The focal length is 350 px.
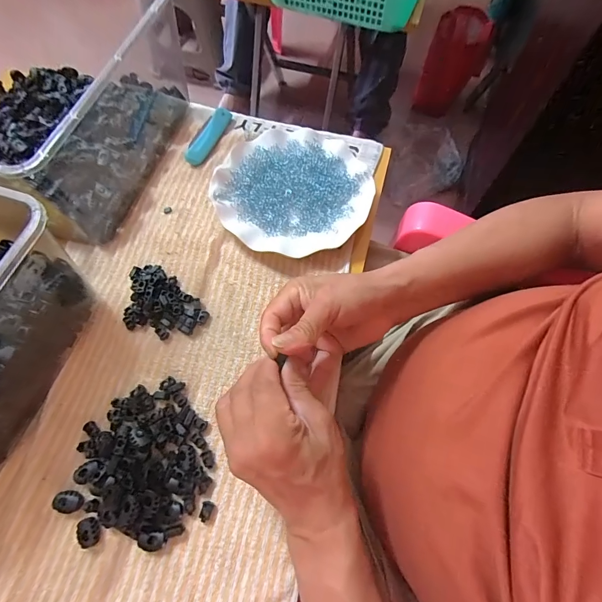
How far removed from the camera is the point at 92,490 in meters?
0.31

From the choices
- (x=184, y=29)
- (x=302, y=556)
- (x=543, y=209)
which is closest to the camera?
(x=302, y=556)

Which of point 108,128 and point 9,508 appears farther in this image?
point 108,128

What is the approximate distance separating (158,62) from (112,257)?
115.4 cm

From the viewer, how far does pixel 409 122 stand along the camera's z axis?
1157 millimetres

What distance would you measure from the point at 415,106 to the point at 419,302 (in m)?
1.16

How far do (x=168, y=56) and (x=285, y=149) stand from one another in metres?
1.08

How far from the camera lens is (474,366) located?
0.29 meters

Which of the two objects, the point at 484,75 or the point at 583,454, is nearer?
the point at 583,454

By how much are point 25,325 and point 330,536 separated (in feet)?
0.95

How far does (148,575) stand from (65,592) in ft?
0.22

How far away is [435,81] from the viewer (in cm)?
118.3

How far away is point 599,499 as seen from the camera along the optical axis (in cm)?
19.2

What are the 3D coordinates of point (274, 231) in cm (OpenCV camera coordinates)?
(-3.0, -7.9, 40.6)

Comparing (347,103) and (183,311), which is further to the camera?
(347,103)

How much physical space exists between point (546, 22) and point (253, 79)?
0.97m

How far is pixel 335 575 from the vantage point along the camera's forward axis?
0.766ft

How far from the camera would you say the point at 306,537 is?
24.7 centimetres

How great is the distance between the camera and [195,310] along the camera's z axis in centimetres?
37.5

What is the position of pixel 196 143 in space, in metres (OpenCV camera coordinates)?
(-0.136, -0.204, 0.459)

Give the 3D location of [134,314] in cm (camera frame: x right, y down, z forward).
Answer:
(-17.3, 1.4, 36.9)

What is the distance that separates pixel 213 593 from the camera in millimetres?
284

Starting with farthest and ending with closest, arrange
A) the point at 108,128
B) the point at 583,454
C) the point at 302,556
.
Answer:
the point at 108,128
the point at 302,556
the point at 583,454
